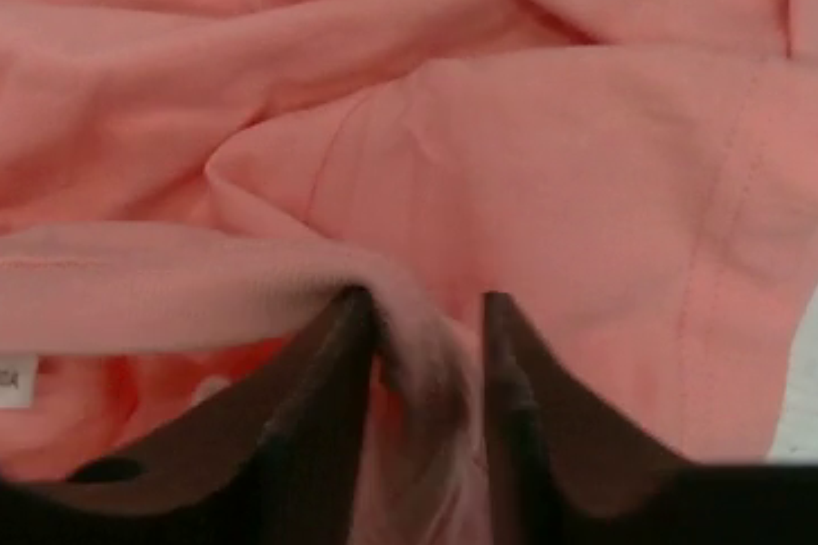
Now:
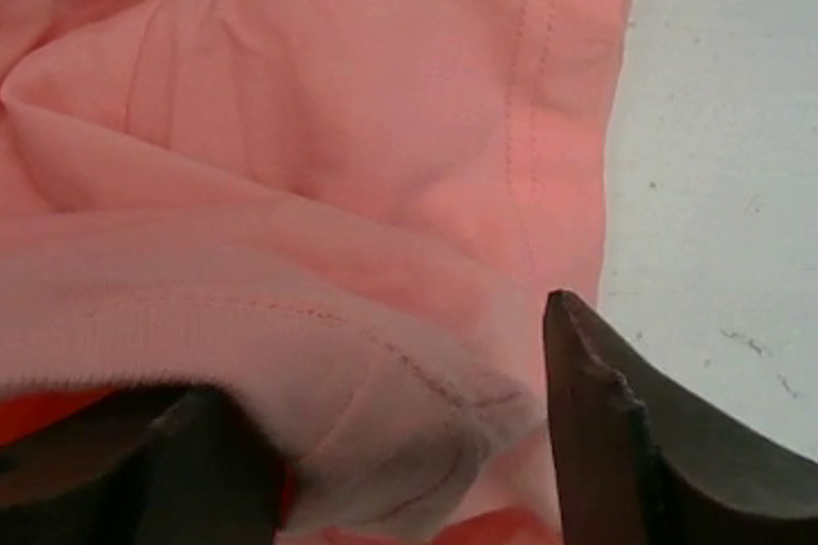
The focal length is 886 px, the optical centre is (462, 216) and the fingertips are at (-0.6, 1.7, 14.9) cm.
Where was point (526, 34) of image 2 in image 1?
[719, 191]
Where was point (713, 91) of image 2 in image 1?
out of view
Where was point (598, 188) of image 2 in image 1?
[781, 364]
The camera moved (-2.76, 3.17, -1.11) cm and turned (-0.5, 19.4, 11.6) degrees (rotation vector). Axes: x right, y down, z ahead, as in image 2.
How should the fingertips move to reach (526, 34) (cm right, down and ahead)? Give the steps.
Same point in image 1: (719, 191)
Lens distortion: small
Corrected for the turn = (719, 191) rotated by (0.5, -19.4, -11.6) degrees = (404, 165)
Disparity in y = 165 − 34 = 131 px
Pixels from centre = 165 − 216 = -51 px
Depth = (focal length × move down − pixels from centre × move ahead) ÷ disparity = (886 × 3.17 − (-51) × (-1.11)) ÷ 131 = (2808.62 − 56.61) ÷ 131 = 2752.01 ÷ 131 = 21.0 cm
Right of the camera = (x − centre x) × depth ÷ focal length = (526 − 462) × 21.0 ÷ 886 = 1.5 cm
Down from the camera = (y − centre y) × depth ÷ focal length = (34 − 216) × 21.0 ÷ 886 = -4.3 cm
From the fingertips = (right, down, depth) − fingertips = (1.5, -4.3, 21.0) − (-0.6, 1.7, 14.9) = (2.1, -6.0, 6.1) cm
Between the fingers? no
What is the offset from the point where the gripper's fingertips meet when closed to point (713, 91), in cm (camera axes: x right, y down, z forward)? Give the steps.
Same point in image 1: out of view, so can't triangulate
Estimated depth ≈ 25.3 cm
Right of the camera = (x − centre x) × depth ÷ focal length = (713 − 462) × 25.3 ÷ 886 = 7.2 cm
Down from the camera = (y − centre y) × depth ÷ focal length = (91 − 216) × 25.3 ÷ 886 = -3.6 cm
From the fingertips = (right, down, depth) − fingertips = (7.2, -3.6, 25.3) − (-0.6, 1.7, 14.9) = (7.8, -5.3, 10.4) cm
Between the fingers? no
